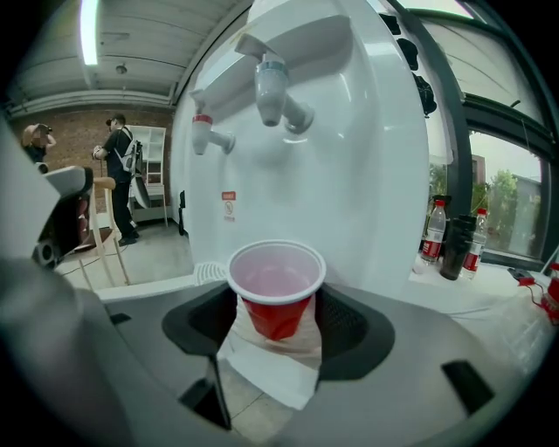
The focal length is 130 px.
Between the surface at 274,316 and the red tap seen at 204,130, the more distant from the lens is the red tap seen at 204,130.
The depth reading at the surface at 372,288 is 8.3 cm.
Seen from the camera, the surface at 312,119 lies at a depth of 9.7 cm.
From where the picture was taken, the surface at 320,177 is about 10.3 cm away.
